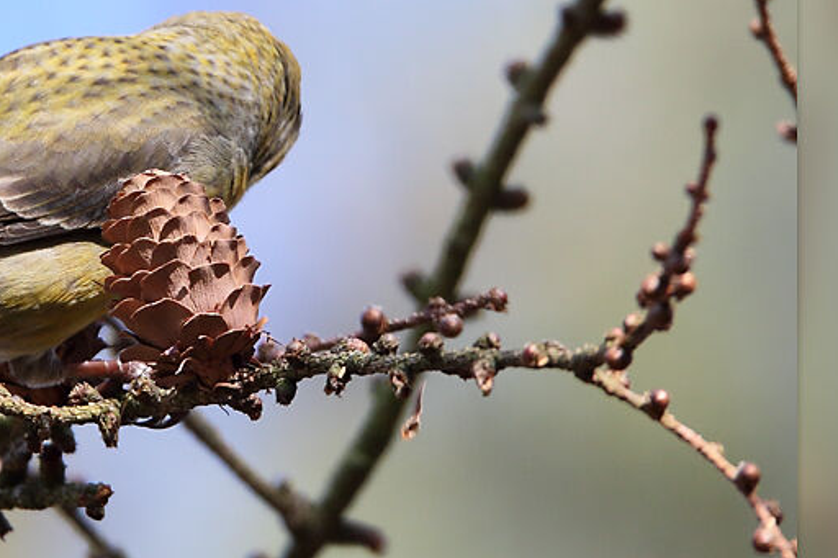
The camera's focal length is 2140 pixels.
Operator: Is the thin twig seen at <485, 203> nearer to the camera than the smaller pine cone seen at <180, 280>, or the other way round? Reply in plain English.
Robot: The smaller pine cone, it seems.
Operator: From the camera, how far is the perching bird seen at <2, 195>, in millimeters? Reply in plain English.
Robot: Maybe 450 mm.
Operator: What's the camera's distance to the point at <645, 513>, in millimeters? Reply in plain English.
Robot: Looks like 488 mm.
Operator: What's the 3D distance the smaller pine cone seen at <180, 280> to the thin twig seen at <485, 203>, in millimeters? Reply in plain English.
Robot: The distance is about 98 mm.
Operator: If I'm looking through this camera, how far away is the point at <71, 99>, in millimeters? Reply in plain English.
Robot: Around 470 mm.
Operator: How far is the point at <43, 251> from where the picture was taken, in millimeters? Reply in plain English.
Robot: Roughly 445 mm.
Operator: is the point at <801, 395> closer than 970 mm to the camera
Robot: Yes
